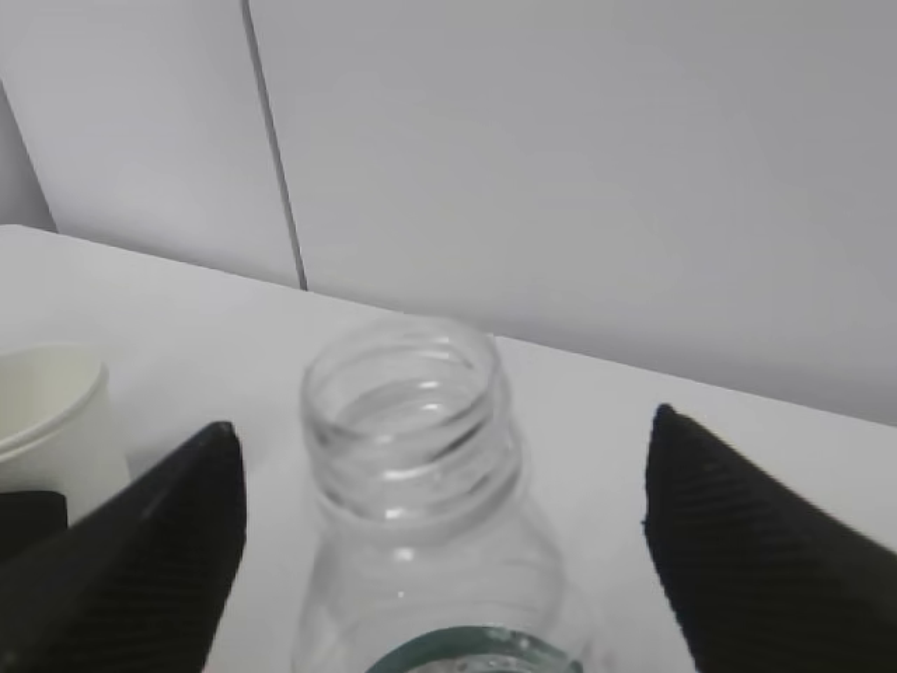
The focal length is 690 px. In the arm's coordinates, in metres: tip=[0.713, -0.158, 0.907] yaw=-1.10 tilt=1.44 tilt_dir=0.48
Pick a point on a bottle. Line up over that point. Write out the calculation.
Bottle: at (440, 575)
Where the gripper would land: below the image
Gap right in the image ~ -0.012 m
Gap up in the image ~ 0.089 m
Image right, in the arm's axes = (cos(yaw), sin(yaw)) = (cos(-1.10), sin(-1.10)) = (0.454, -0.891)
Image up, in the arm's axes = (-sin(yaw), cos(yaw)) = (0.891, 0.454)
Move = gap right * image right + gap up * image up = -0.012 * (0.454, -0.891) + 0.089 * (0.891, 0.454) = (0.074, 0.051) m
Target = tip + move = (0.713, -0.158) + (0.074, 0.051) = (0.787, -0.107) m
Distance to move = sqrt(0.074**2 + 0.051**2) = 0.090 m
Lined up already (within 0.02 m)? 0.090 >= 0.02, so no
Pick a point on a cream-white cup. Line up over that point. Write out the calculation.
Cream-white cup: at (60, 442)
Where the gripper would land: below the image
Gap right in the image ~ -0.144 m
Gap up in the image ~ 0.101 m
Image right, in the arm's axes = (cos(yaw), sin(yaw)) = (cos(-1.10), sin(-1.10)) = (0.454, -0.891)
Image up, in the arm's axes = (-sin(yaw), cos(yaw)) = (0.891, 0.454)
Move = gap right * image right + gap up * image up = -0.144 * (0.454, -0.891) + 0.101 * (0.891, 0.454) = (0.025, 0.174) m
Target = tip + move = (0.713, -0.158) + (0.025, 0.174) = (0.738, 0.016) m
Distance to move = sqrt(0.025**2 + 0.174**2) = 0.176 m
Lined up already (within 0.02 m)? 0.176 >= 0.02, so no
